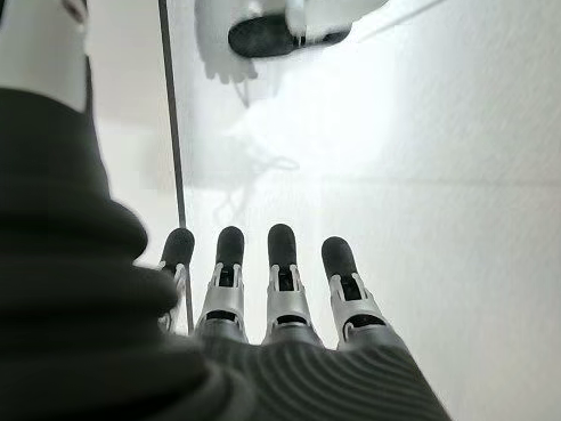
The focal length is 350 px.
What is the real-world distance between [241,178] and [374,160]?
0.751 ft

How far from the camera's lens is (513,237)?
67.9 centimetres

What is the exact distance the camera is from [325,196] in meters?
0.643

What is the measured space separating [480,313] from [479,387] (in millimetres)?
155

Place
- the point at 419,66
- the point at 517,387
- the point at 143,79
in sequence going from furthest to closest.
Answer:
the point at 517,387
the point at 419,66
the point at 143,79

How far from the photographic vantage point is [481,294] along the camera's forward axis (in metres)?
0.716

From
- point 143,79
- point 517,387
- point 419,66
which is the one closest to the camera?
point 143,79

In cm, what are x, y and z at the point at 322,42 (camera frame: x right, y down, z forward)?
(6.4, -26.0, 54.1)

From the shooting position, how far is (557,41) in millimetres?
566

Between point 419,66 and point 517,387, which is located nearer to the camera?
point 419,66

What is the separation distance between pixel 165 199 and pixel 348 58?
0.362 m

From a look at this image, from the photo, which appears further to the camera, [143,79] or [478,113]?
[478,113]

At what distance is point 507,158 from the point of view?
630 mm

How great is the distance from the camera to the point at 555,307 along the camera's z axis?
0.725m

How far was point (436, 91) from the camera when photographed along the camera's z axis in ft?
1.937

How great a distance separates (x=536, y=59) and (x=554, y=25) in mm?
50

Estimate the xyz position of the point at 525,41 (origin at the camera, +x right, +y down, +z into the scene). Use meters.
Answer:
(0.361, -0.255, 0.566)

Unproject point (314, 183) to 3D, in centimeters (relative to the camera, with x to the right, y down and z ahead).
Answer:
(5.8, -4.9, 63.3)

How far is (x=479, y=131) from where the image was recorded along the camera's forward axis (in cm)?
61.4

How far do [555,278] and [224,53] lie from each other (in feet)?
2.238

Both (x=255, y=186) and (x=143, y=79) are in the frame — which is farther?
(x=255, y=186)

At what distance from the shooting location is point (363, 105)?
59.3 centimetres

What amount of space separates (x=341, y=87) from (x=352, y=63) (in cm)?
4.0
